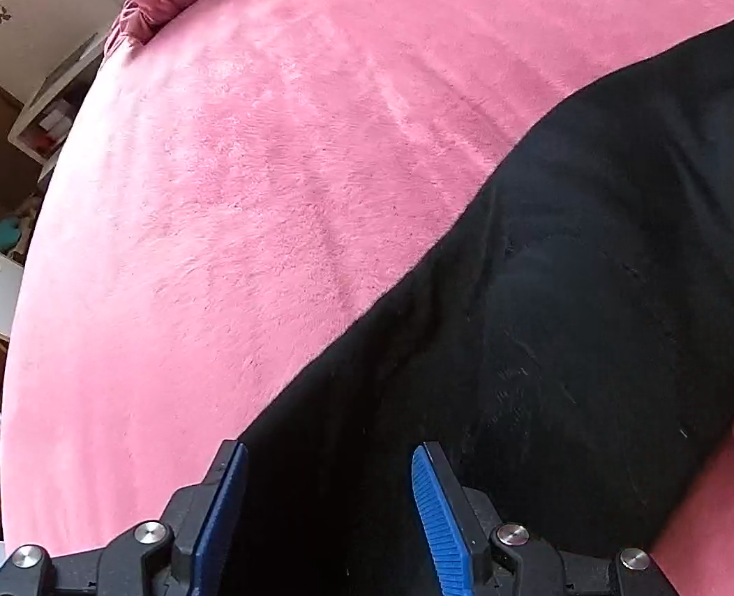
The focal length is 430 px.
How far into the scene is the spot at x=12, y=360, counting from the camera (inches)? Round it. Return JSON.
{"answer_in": 14}
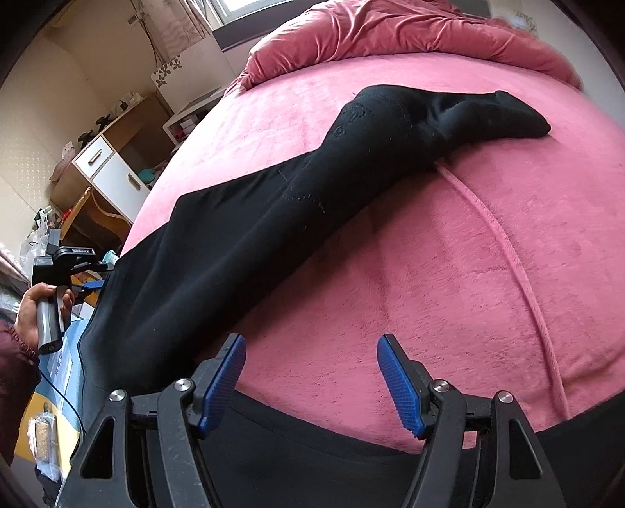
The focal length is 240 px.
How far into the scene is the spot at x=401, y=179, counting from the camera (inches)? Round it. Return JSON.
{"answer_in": 9}
